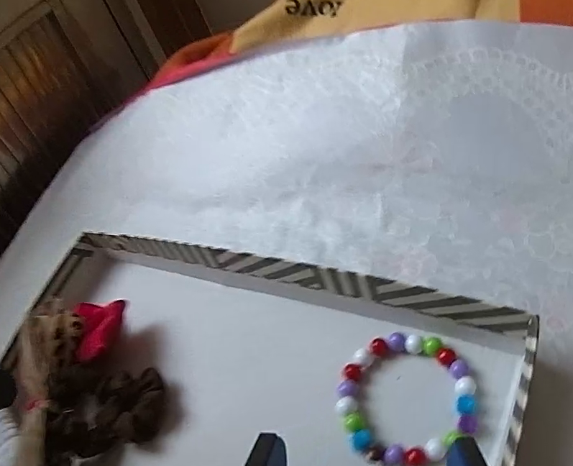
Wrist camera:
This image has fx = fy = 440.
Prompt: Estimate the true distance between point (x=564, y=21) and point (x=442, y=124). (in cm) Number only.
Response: 13.7

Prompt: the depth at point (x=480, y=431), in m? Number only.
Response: 0.166

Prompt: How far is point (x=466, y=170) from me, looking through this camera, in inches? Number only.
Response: 10.1

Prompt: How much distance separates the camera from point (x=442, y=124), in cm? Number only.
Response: 27.0

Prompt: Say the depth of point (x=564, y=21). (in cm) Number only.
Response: 25.5

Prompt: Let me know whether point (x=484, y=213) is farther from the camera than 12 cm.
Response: yes

